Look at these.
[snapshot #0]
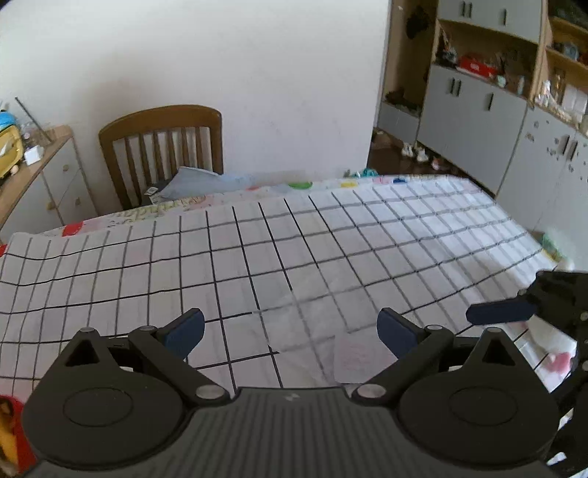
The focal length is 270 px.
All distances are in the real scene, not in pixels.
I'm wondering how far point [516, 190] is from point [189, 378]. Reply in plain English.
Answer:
About 223.1 cm apart.
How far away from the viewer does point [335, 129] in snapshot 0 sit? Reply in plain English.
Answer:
I'd estimate 112.8 cm.
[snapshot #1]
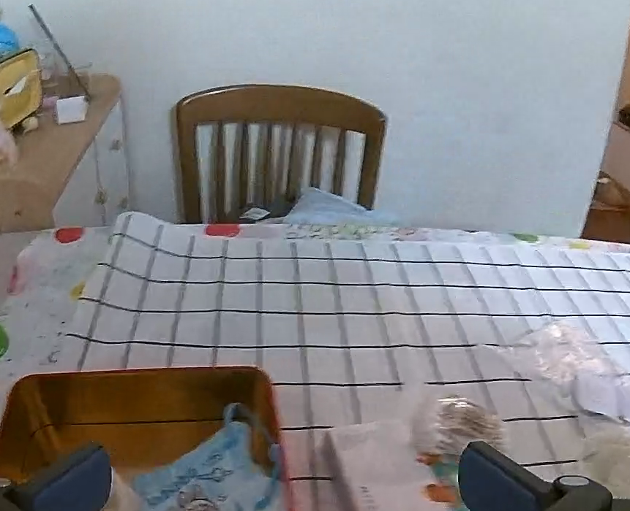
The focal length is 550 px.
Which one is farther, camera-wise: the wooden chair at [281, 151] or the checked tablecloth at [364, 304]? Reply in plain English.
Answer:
That's the wooden chair.
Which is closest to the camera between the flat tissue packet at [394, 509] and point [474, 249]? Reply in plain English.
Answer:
the flat tissue packet at [394, 509]
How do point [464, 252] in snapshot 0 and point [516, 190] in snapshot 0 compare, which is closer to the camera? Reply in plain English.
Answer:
point [464, 252] in snapshot 0
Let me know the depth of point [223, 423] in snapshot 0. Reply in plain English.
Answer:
I'd say 4.8 cm.
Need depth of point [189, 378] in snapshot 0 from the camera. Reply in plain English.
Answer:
I'd say 6.3 cm.
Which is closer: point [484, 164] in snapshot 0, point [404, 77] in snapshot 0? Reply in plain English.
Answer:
It looks like point [484, 164] in snapshot 0 is nearer.
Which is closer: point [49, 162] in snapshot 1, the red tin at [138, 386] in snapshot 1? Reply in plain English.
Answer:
The red tin at [138, 386] in snapshot 1, by the look of it.
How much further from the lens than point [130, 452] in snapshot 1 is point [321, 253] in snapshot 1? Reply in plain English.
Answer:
Point [321, 253] in snapshot 1 sits 25.1 cm further back.
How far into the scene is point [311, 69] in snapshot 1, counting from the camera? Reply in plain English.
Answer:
Roughly 120.2 cm from the viewpoint.
